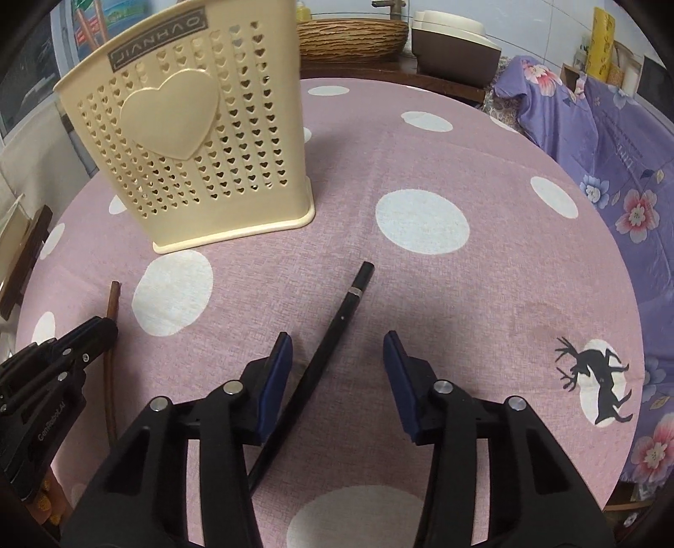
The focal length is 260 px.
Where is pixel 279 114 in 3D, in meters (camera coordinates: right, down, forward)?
(-0.028, -0.077, 0.107)

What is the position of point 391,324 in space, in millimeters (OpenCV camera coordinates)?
(29, 27, 133)

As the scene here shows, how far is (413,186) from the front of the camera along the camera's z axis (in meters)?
0.20

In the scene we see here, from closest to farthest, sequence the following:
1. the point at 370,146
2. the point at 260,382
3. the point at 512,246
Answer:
the point at 260,382 < the point at 512,246 < the point at 370,146

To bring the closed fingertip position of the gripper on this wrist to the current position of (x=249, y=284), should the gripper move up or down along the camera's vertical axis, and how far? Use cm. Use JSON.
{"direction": "up", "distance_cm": 2.9}

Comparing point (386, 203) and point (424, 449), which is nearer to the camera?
point (424, 449)

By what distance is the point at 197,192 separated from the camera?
13.5cm

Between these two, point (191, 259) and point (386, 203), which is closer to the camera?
point (191, 259)

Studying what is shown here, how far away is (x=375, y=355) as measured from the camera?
0.406ft

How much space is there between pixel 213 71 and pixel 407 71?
62.7cm

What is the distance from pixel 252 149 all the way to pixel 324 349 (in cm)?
11.0

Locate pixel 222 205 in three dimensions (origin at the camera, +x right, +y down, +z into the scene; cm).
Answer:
(-7.3, -4.3, 14.8)

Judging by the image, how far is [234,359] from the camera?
0.12 metres

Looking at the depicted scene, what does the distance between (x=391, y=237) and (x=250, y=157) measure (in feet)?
0.33

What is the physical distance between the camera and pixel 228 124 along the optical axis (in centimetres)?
10.5

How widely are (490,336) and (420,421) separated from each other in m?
0.09

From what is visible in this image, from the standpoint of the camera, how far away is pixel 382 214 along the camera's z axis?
179 millimetres

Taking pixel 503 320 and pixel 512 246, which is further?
pixel 512 246

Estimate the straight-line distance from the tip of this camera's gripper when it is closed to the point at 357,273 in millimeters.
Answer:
43

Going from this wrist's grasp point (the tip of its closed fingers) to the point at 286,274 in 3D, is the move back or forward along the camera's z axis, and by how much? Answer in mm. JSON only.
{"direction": "forward", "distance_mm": 24}

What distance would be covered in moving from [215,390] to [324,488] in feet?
0.23

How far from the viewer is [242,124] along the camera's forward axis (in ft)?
0.35

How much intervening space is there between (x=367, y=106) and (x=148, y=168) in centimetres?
30.7

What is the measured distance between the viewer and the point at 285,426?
103mm

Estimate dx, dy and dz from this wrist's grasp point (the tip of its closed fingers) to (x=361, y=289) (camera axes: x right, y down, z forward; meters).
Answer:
(0.012, -0.027, 0.011)

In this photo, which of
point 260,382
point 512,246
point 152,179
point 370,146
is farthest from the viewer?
point 370,146

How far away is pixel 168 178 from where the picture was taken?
122mm
